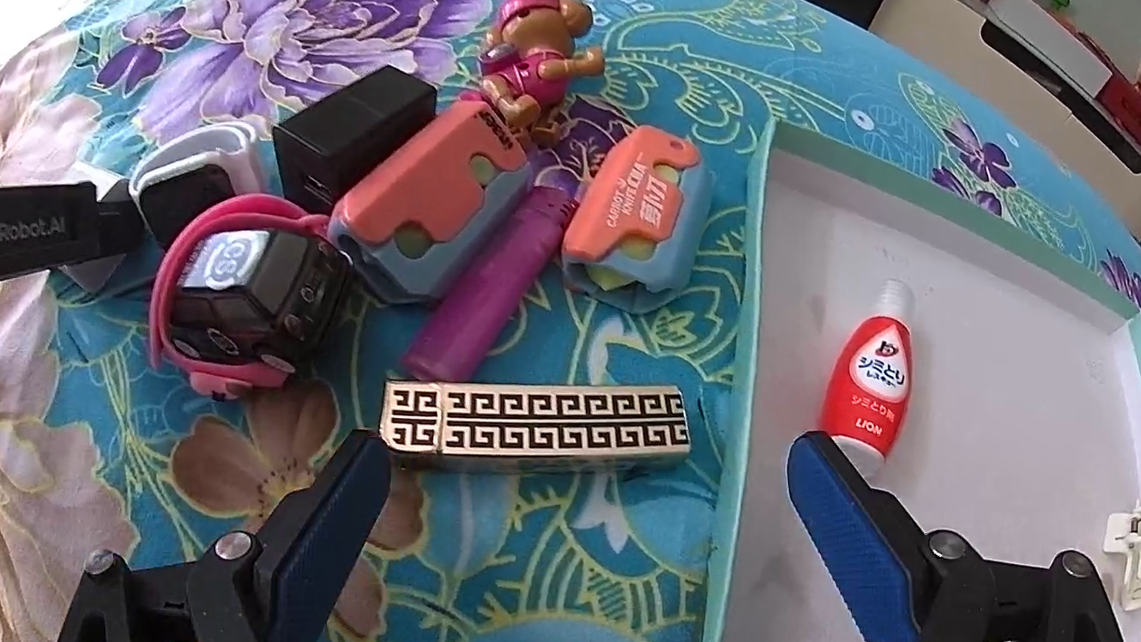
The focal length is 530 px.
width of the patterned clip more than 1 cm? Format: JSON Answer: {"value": true}
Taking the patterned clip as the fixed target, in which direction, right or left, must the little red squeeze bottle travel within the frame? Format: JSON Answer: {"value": "left"}
